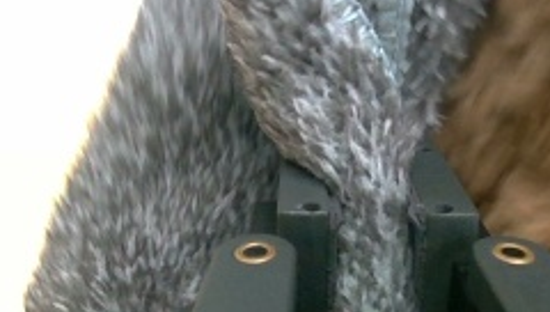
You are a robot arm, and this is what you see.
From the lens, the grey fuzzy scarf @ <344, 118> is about 0.089 m away.
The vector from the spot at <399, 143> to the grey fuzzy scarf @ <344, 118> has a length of 0.011 m.
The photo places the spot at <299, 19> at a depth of 0.091 m.
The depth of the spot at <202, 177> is 0.137 m.
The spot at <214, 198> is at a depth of 0.136 m.
